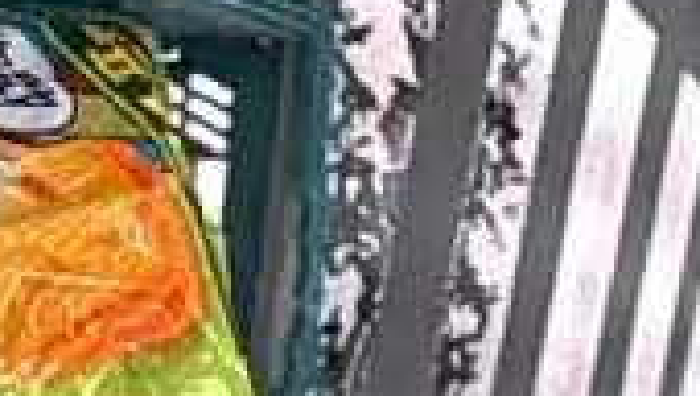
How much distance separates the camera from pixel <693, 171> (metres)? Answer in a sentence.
Pixel <693, 171> lies at roughly 4.18 m from the camera.
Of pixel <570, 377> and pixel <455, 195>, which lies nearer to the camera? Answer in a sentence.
Between pixel <570, 377> and pixel <455, 195>, the lens is nearest to pixel <455, 195>.
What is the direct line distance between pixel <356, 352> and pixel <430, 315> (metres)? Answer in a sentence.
Pixel <356, 352> and pixel <430, 315> sit about 0.34 m from each other.
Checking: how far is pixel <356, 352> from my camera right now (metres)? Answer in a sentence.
The camera sees pixel <356, 352> at a depth of 2.08 m.
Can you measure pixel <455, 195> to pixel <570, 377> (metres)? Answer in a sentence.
The 3D distance between pixel <455, 195> and pixel <570, 377> comes to 1.19 m.
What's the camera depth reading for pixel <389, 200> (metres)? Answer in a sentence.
Measured from the camera, pixel <389, 200> is 2.12 m away.
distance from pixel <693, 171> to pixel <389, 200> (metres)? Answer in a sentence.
Taking depth into account, pixel <693, 171> and pixel <389, 200> are 2.50 m apart.
